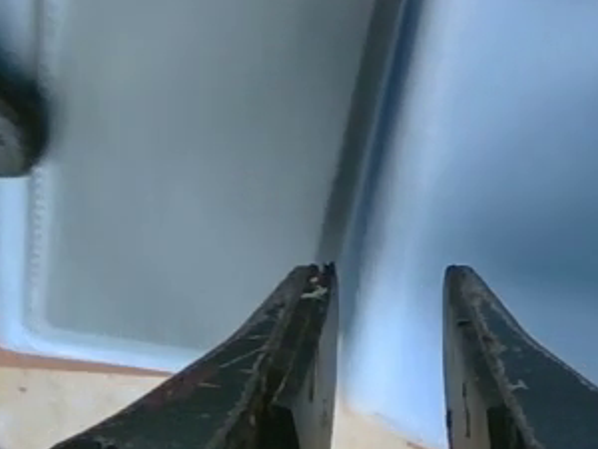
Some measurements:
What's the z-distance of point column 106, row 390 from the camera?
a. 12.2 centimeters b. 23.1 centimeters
b
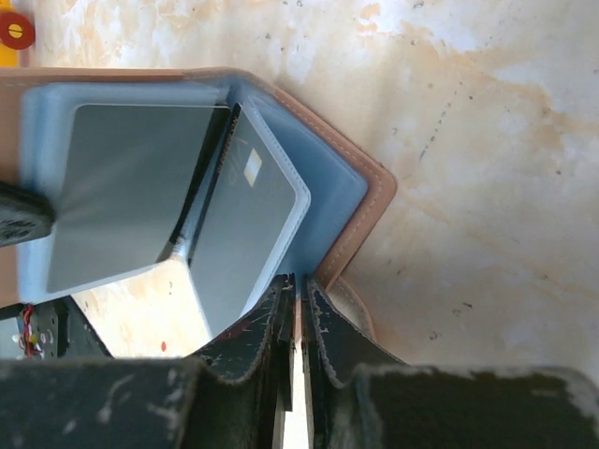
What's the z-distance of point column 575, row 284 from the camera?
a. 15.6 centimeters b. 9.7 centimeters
b
